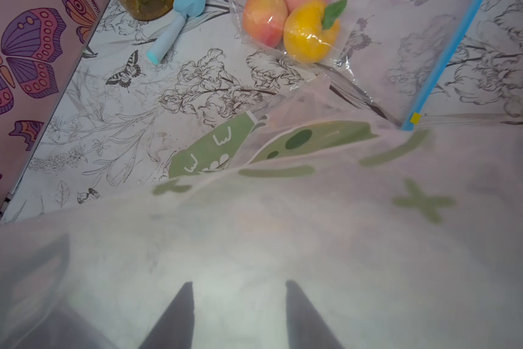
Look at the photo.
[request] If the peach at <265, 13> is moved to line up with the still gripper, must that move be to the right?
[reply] no
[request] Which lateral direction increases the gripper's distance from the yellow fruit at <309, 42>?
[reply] left
